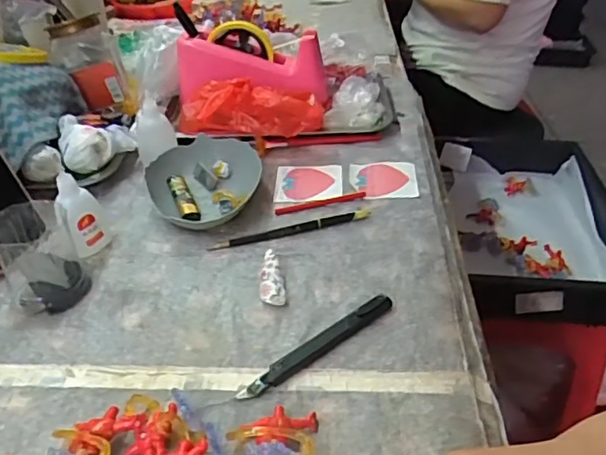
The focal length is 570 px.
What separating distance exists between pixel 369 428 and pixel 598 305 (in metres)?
0.552

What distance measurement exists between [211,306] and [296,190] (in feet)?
0.619

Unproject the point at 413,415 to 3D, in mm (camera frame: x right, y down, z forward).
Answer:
(73, 125, 378)

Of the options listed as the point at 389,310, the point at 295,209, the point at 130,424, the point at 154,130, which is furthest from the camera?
the point at 154,130

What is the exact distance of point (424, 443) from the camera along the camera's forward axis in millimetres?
360

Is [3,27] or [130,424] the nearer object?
[130,424]

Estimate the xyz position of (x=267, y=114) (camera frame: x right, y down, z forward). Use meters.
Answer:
(-0.041, -0.132, 0.659)

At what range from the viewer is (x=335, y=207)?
0.578 meters

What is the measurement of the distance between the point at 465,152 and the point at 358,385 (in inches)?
31.08

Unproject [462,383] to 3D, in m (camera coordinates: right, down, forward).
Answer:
(0.112, 0.110, 0.399)

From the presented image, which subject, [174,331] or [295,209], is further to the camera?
[295,209]

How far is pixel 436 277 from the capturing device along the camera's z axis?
0.492 metres

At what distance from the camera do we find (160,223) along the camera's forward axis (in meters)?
0.562

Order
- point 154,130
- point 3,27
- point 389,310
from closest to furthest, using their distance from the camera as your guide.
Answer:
point 389,310 < point 154,130 < point 3,27

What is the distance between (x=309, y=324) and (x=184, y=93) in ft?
1.573

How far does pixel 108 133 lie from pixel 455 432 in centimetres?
47.8

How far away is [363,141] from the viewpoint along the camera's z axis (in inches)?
27.01

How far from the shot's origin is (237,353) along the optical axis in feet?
1.409

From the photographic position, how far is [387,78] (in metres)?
0.828

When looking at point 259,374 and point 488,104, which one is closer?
point 259,374

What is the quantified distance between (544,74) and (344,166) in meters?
2.163

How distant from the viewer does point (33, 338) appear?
449mm

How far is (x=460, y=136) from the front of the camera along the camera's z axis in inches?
43.63
